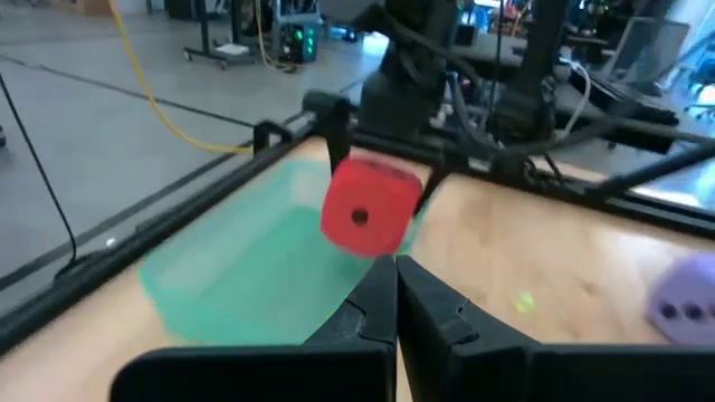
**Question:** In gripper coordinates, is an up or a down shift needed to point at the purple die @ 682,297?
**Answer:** down

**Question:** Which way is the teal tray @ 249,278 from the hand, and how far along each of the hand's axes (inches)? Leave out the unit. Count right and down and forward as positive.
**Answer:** [-4.9, 5.5, 8.8]

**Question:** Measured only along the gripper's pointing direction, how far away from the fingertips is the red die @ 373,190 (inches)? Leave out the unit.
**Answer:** 7.9

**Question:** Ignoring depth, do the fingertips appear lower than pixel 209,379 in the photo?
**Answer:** no

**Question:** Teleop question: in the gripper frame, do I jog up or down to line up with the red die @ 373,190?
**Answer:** down

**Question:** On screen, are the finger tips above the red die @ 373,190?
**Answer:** no

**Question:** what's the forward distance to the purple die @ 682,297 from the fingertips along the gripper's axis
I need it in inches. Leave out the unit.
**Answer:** 8.1

